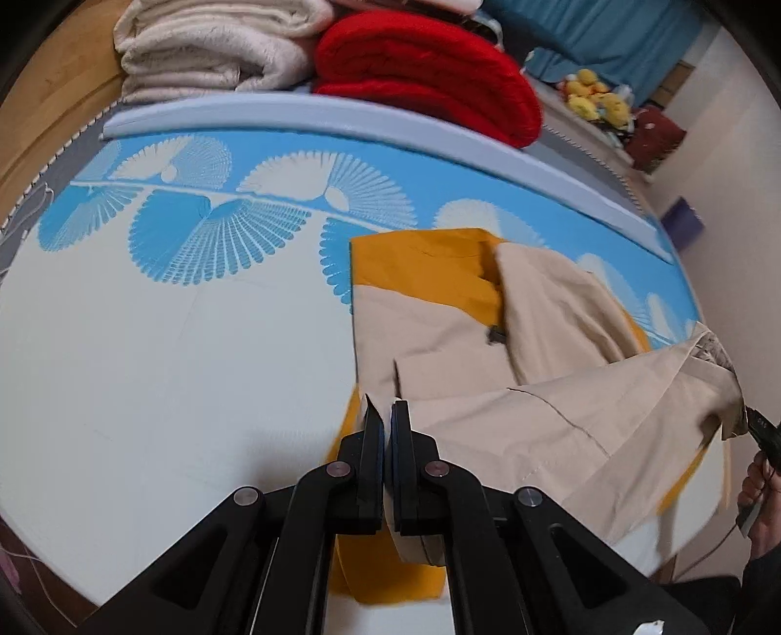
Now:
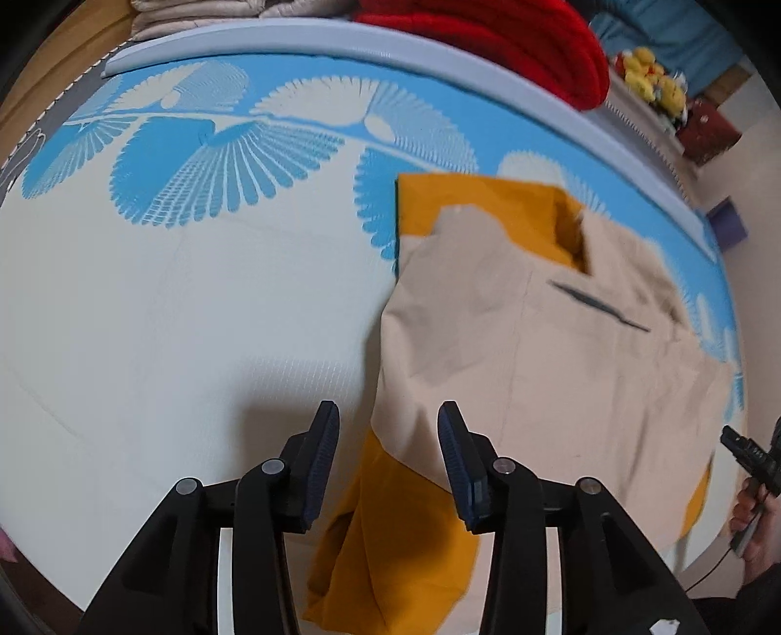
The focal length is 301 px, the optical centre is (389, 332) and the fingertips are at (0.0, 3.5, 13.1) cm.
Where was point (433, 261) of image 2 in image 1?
[378, 303]
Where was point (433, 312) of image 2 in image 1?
[385, 347]
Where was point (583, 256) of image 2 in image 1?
[501, 284]
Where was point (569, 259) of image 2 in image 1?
[491, 287]
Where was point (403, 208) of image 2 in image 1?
[356, 264]
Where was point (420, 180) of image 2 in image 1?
[367, 241]
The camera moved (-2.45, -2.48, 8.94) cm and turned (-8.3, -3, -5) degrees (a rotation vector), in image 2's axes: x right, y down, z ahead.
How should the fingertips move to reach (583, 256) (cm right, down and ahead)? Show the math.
Same point in image 1: (501, 284)
Lens distortion: too large to triangulate
Depth ≈ 25.2 cm
Right of the camera ≈ 19.6 cm
Down from the camera ≈ -7.6 cm
From the fingertips = (right, down, depth) - fingertips = (19.6, -7.6, 25.2) - (0.0, 3.5, 13.1) = (19.6, -11.1, 12.1) cm
Between the fingers? no
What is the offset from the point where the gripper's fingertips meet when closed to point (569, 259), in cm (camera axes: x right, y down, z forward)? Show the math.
Same point in image 1: (491, 287)
Lens distortion: too large to triangulate
Depth ≈ 25.5 cm
Right of the camera ≈ 18.0 cm
Down from the camera ≈ -7.3 cm
From the fingertips = (right, down, depth) - fingertips = (18.0, -7.3, 25.5) - (0.0, 3.5, 13.1) = (18.0, -10.8, 12.4) cm
Between the fingers? no
